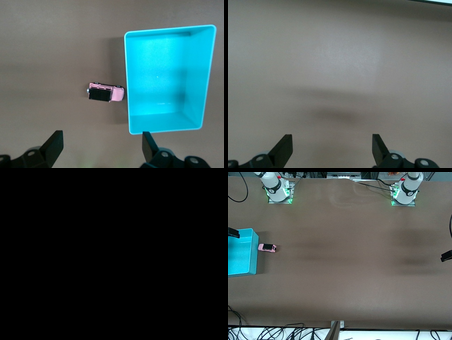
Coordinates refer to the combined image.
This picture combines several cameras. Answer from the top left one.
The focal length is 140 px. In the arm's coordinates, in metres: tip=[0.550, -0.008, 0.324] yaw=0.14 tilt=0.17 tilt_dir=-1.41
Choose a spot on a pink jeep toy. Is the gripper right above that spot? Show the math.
Pink jeep toy: at (105, 94)
Where the gripper would land: (108, 74)
Error right in the picture ≈ -0.011 m
Error up in the picture ≈ -0.058 m
Picture right, in the arm's axes = (cos(yaw), sin(yaw)) = (cos(0.14), sin(0.14)) = (0.990, 0.140)
Picture up, in the arm's axes = (-sin(yaw), cos(yaw)) = (-0.140, 0.990)
Move = error right * picture right + error up * picture up = -0.011 * (0.990, 0.140) + (-0.058) * (-0.140, 0.990) = (-0.003, -0.059) m
New position = tip + move = (0.550, -0.008) + (-0.003, -0.059) = (0.547, -0.067) m
Distance to move = sqrt((-0.003)^2 + (-0.059)^2) = 0.059 m
Lined up (within 0.02 m)? 0.059 >= 0.02, so no
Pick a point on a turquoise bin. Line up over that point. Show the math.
Turquoise bin: at (157, 70)
Where the gripper would land: (108, 74)
Error right in the picture ≈ 0.176 m
Error up in the picture ≈ 0.015 m
Picture right, in the arm's axes = (cos(yaw), sin(yaw)) = (cos(0.14), sin(0.14)) = (0.990, 0.140)
Picture up, in the arm's axes = (-sin(yaw), cos(yaw)) = (-0.140, 0.990)
Move = error right * picture right + error up * picture up = 0.176 * (0.990, 0.140) + 0.015 * (-0.140, 0.990) = (0.172, 0.039) m
New position = tip + move = (0.550, -0.008) + (0.172, 0.039) = (0.722, 0.031) m
Distance to move = sqrt(0.172^2 + 0.039^2) = 0.176 m
Lined up before moving (within 0.02 m)? 0.176 >= 0.02, so no
